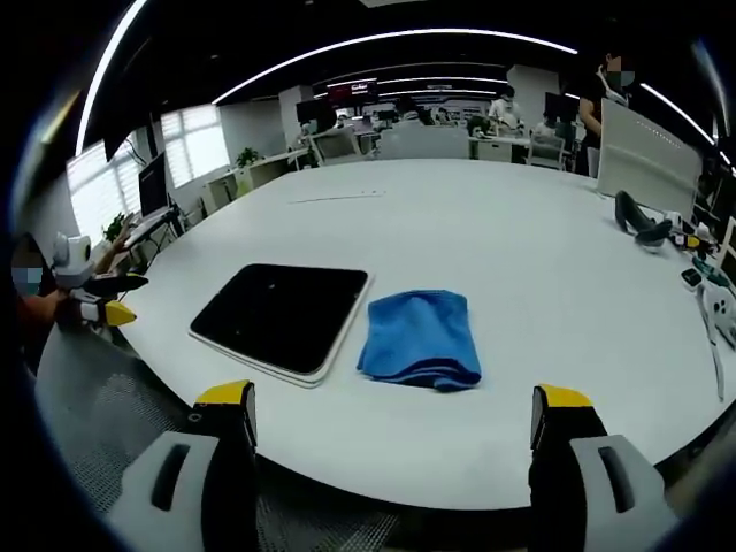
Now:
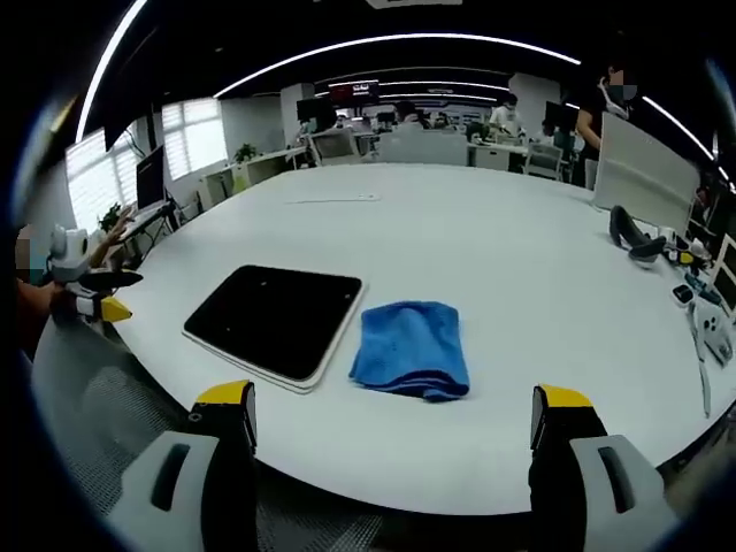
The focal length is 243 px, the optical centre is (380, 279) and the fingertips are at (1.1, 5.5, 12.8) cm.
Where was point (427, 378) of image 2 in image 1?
[436, 367]
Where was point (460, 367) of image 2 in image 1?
[471, 354]
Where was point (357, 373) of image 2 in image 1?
[364, 365]
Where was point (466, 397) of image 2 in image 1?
[477, 386]
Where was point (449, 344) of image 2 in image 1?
[458, 332]
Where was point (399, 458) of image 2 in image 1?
[409, 451]
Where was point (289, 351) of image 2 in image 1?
[295, 347]
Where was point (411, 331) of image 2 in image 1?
[419, 320]
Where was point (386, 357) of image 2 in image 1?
[394, 347]
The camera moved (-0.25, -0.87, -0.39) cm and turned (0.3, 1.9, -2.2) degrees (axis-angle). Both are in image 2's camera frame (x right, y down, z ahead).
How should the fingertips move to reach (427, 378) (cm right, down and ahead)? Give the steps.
Match in image 1: (436, 367)
Lens distortion: small
Corrected for the turn = (436, 367) rotated by (-0.3, -1.9, 2.2) degrees = (424, 370)
Disparity in y = 370 − 378 = -8 px, too small to triangulate
Estimated depth ≈ 17.7 cm
Right of the camera ≈ 3.7 cm
Down from the camera ≈ 7.8 cm
Offset = (right, down, depth) − fingertips = (3.7, 7.8, 17.7) − (1.1, 5.5, 12.8) = (2.6, 2.3, 4.9) cm
Is that point where the fingertips would close? no
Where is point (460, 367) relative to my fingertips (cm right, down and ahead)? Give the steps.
Match in image 1: (471, 354)
Lens distortion: small
Corrected for the turn = (471, 354) rotated by (-0.3, -1.9, 2.2) degrees = (459, 358)
Disparity in y = 358 − 367 = -9 px, too small to triangulate
Estimated depth ≈ 18.6 cm
Right of the camera ≈ 6.7 cm
Down from the camera ≈ 7.4 cm
Offset = (right, down, depth) − fingertips = (6.7, 7.4, 18.6) − (1.1, 5.5, 12.8) = (5.6, 1.9, 5.8) cm
Is that point where the fingertips would close? no
